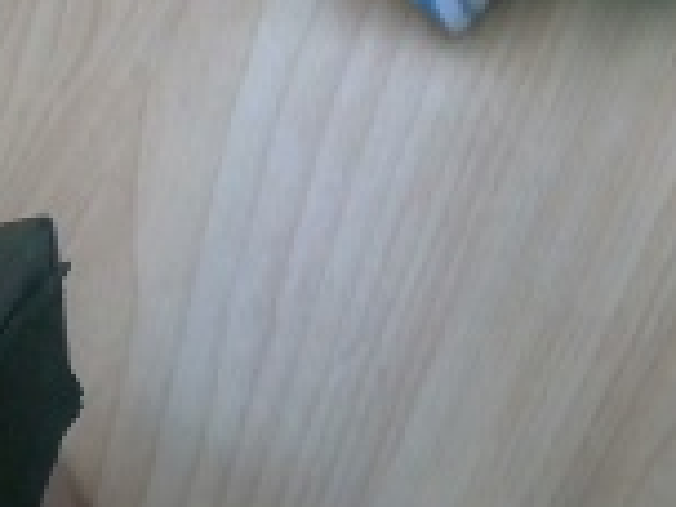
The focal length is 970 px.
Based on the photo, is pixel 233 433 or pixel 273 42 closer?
pixel 233 433

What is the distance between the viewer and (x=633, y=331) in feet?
0.57

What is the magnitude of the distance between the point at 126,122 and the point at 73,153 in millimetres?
14

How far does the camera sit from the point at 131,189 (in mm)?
213

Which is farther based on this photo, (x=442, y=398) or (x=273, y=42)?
(x=273, y=42)

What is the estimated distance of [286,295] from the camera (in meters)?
0.20

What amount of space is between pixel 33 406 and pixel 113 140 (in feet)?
0.44

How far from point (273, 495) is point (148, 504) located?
0.03m

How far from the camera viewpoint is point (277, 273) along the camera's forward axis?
197 mm

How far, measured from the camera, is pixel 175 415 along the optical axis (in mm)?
195

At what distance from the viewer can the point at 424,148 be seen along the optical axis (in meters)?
0.20

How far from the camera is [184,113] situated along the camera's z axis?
0.705ft

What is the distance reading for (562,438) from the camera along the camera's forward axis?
17.3 centimetres

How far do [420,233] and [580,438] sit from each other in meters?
0.05

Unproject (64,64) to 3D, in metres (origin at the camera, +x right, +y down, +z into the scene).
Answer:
(-0.064, -0.044, 0.228)

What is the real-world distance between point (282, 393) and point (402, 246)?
37 mm

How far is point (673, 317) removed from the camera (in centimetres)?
17.3

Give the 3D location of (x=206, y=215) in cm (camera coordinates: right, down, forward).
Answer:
(-2.8, -0.8, 20.6)

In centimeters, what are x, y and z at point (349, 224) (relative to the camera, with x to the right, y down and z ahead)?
(0.2, -0.6, 19.6)
